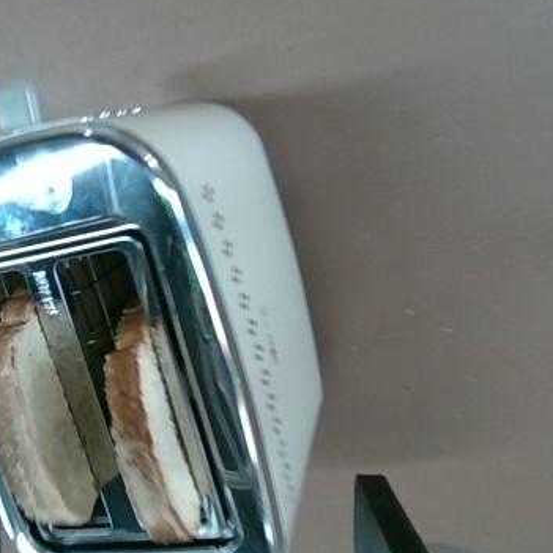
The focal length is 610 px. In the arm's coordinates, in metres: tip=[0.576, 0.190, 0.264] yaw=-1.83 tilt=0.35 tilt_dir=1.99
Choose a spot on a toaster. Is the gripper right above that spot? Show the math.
Toaster: at (103, 215)
Where the gripper would land: (314, 232)
Error right in the picture ≈ -0.065 m
Error up in the picture ≈ 0.052 m
Picture right, in the arm's axes = (cos(yaw), sin(yaw)) = (cos(-1.83), sin(-1.83)) = (-0.256, -0.967)
Picture up, in the arm's axes = (-sin(yaw), cos(yaw)) = (0.967, -0.256)
Move = error right × picture right + error up × picture up = -0.065 × (-0.256, -0.967) + 0.052 × (0.967, -0.256) = (0.067, 0.050) m
New position = tip + move = (0.576, 0.190) + (0.067, 0.050) = (0.643, 0.240) m
Length of the move = √(0.067² + 0.050²) = 0.084 m
Lined up (within 0.02 m)? 0.084 ≥ 0.02, so no
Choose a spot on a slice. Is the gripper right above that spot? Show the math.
Slice: at (155, 468)
Where the gripper would land: (314, 232)
Error right in the picture ≈ -0.036 m
Error up in the picture ≈ -0.048 m
Picture right, in the arm's axes = (cos(yaw), sin(yaw)) = (cos(-1.83), sin(-1.83)) = (-0.256, -0.967)
Picture up, in the arm's axes = (-sin(yaw), cos(yaw)) = (0.967, -0.256)
Move = error right × picture right + error up × picture up = -0.036 × (-0.256, -0.967) + (-0.048) × (0.967, -0.256) = (-0.037, 0.047) m
New position = tip + move = (0.576, 0.190) + (-0.037, 0.047) = (0.539, 0.237) m
Length of the move = √((-0.037)² + 0.047²) = 0.060 m
Lined up (within 0.02 m)? 0.060 ≥ 0.02, so no
